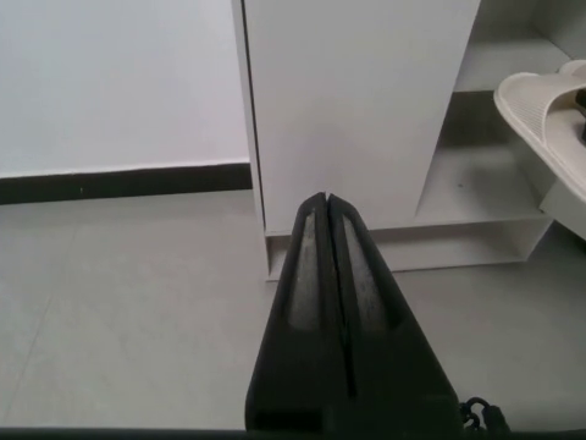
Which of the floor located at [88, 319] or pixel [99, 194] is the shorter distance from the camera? The floor located at [88, 319]
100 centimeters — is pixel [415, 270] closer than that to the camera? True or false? True
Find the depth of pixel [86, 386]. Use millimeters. Around 554 millimeters
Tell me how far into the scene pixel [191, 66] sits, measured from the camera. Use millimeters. Around 614 millimeters
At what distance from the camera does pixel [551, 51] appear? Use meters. Around 0.542 meters
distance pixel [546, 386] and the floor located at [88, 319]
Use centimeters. Around 69.2 centimeters
